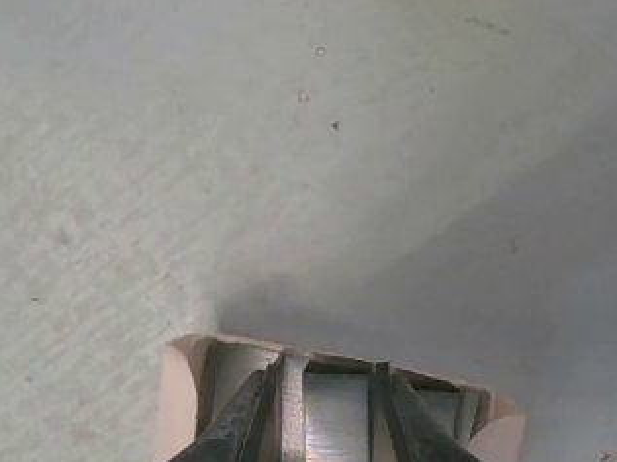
**Question:** Compare the depth of the surface at <61, 263> and the surface at <522, 85>; which is closer to the camera?
**Answer:** That would be the surface at <522, 85>.

**Question:** how far is the surface at <298, 112> from the surface at <61, 263> in real life
**Answer:** Looks like 5.7 cm.

**Question:** Quick sanity check: the surface at <525, 308> more than 10 cm out from the camera?
**Answer:** Yes.

**Question:** Tell me the distance between the camera and the surface at <55, 235>.
**Answer:** Around 16.8 cm.

